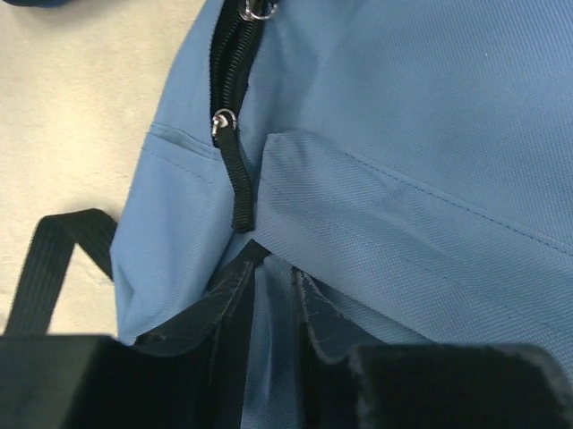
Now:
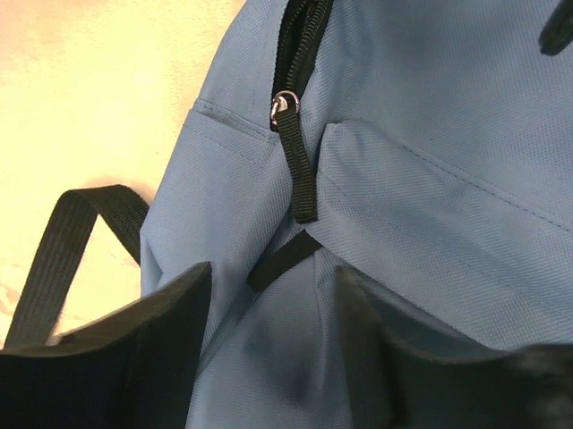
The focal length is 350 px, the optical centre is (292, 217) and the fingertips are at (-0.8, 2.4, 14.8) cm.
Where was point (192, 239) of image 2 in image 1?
[156, 255]
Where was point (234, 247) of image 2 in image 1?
[192, 260]
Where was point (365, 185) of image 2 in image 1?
[307, 190]
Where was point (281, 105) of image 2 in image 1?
[221, 122]
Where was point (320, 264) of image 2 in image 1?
[270, 269]
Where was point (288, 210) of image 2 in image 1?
[232, 221]
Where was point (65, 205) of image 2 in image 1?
[44, 231]
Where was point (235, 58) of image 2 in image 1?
[183, 82]
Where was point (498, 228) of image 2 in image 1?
[437, 224]
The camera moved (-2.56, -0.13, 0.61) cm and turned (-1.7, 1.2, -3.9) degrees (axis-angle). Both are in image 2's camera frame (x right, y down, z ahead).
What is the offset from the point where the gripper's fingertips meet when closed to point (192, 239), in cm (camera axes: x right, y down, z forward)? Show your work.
Same point in image 1: (156, 255)
Lens distortion: small
Without the rotation = (156, 255) rotated by (1.7, -1.2, 3.9) degrees = (146, 235)
Parallax in x = 146 − 192 = -46 px
Pixels from centre = 146 − 292 = -146 px
Depth = (focal length × move right − pixels from centre × move ahead) ÷ parallax = (350 × (-2.56) − (-146) × 0.61) ÷ (-46) = (-896 − (-89.06)) ÷ (-46) = -806.94 ÷ (-46) = 17.5 cm
Right of the camera = (x − centre x) × depth ÷ focal length = (192 − 292) × 17.5 ÷ 350 = -5.0 cm
Down from the camera = (y − centre y) × depth ÷ focal length = (239 − 217) × 17.5 ÷ 350 = 1.1 cm
Offset = (right, down, depth) − fingertips = (-5.0, 1.1, 17.5) − (-0.8, 2.4, 14.8) = (-4.2, -1.3, 2.7) cm
Between the fingers? no
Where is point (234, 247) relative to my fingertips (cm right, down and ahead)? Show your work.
Same point in image 1: (192, 260)
Lens distortion: small
Without the rotation = (192, 260) rotated by (1.7, -1.2, 3.9) degrees = (182, 243)
Parallax in x = 182 − 234 = -52 px
Pixels from centre = 182 − 292 = -110 px
Depth = (focal length × move right − pixels from centre × move ahead) ÷ parallax = (350 × (-2.56) − (-110) × 0.61) ÷ (-52) = (-896 − (-67.1)) ÷ (-52) = -828.9 ÷ (-52) = 15.9 cm
Right of the camera = (x − centre x) × depth ÷ focal length = (234 − 292) × 15.9 ÷ 350 = -2.6 cm
Down from the camera = (y − centre y) × depth ÷ focal length = (247 − 217) × 15.9 ÷ 350 = 1.4 cm
Offset = (right, down, depth) − fingertips = (-2.6, 1.4, 15.9) − (-0.8, 2.4, 14.8) = (-1.8, -1.0, 1.1) cm
Between the fingers? no
